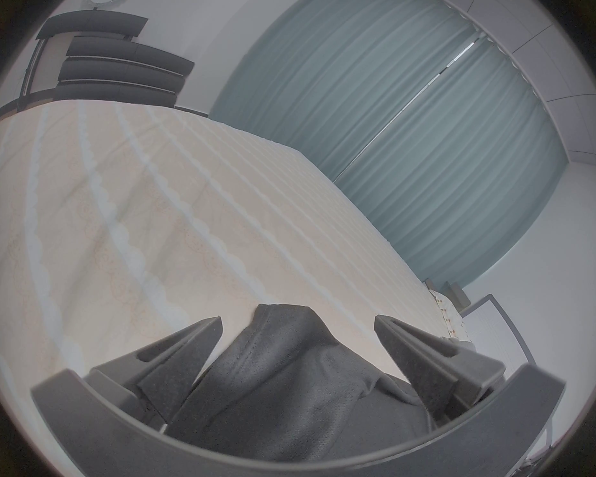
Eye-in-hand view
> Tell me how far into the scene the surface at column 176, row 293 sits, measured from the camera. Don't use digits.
eleven centimetres
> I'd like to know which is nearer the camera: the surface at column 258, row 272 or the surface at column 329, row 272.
the surface at column 258, row 272
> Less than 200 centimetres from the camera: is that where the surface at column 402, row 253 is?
yes
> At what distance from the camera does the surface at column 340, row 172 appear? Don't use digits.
one hundred thirty-two centimetres
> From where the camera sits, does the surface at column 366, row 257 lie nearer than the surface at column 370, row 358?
no
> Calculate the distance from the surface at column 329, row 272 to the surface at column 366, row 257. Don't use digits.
twenty-five centimetres
